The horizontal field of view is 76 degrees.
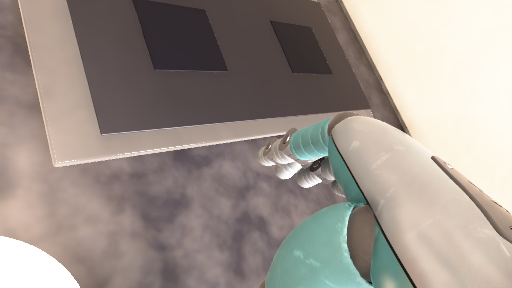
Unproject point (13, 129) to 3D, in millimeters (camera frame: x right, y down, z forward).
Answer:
(-203, -12, 275)

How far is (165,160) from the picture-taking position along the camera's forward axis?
340 mm

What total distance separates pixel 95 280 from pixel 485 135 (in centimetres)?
60.0

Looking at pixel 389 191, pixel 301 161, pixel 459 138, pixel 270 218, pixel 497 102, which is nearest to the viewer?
pixel 389 191

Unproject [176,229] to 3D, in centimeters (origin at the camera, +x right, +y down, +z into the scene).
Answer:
(-7.7, 8.3, 31.7)

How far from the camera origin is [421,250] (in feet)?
0.246

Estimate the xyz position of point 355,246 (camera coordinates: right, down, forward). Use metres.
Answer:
(0.028, 0.029, 0.092)

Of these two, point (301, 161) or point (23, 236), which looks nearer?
point (301, 161)

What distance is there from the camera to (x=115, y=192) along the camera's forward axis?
29.9 centimetres

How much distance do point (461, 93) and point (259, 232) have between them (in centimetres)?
44.6

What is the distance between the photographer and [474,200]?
0.277 ft

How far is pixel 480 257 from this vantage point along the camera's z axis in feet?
0.227

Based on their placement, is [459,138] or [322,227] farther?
[459,138]

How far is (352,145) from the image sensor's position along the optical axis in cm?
11.6

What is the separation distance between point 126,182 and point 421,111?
21.52 inches

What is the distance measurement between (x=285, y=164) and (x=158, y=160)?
0.176 meters

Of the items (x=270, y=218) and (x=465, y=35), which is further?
(x=465, y=35)

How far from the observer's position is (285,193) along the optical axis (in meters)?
0.414

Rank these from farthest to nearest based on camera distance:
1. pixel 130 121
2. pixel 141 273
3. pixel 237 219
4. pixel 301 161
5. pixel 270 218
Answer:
pixel 270 218 > pixel 237 219 > pixel 130 121 > pixel 141 273 > pixel 301 161

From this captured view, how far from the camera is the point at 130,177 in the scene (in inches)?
12.31

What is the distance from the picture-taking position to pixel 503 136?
0.529m

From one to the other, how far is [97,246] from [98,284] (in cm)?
3.0

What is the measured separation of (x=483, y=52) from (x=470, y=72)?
0.035m
